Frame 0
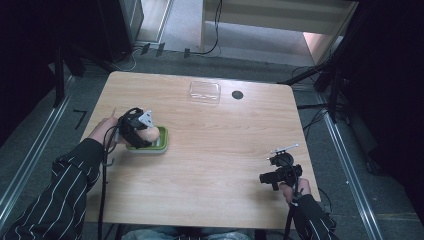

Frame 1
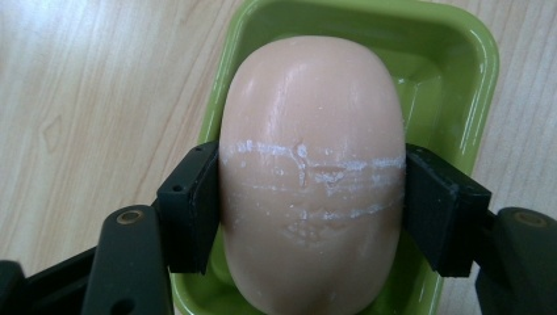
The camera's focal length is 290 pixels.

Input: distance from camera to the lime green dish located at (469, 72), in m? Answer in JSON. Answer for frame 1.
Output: {"estimate_m": 0.093}
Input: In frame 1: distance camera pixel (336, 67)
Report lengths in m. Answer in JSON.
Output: {"estimate_m": 0.076}
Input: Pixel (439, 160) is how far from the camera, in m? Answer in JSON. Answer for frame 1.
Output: {"estimate_m": 0.080}
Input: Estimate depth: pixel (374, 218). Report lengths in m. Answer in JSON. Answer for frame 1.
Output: {"estimate_m": 0.074}
